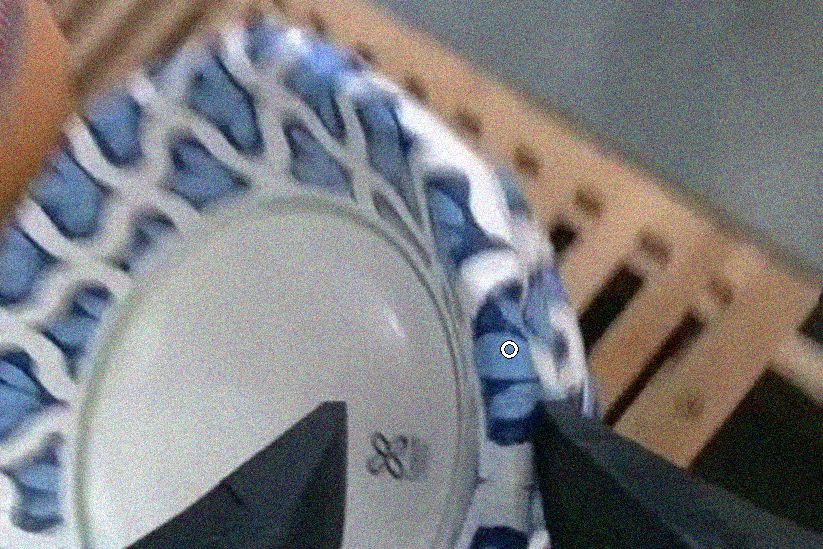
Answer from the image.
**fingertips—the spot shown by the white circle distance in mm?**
approx 18 mm

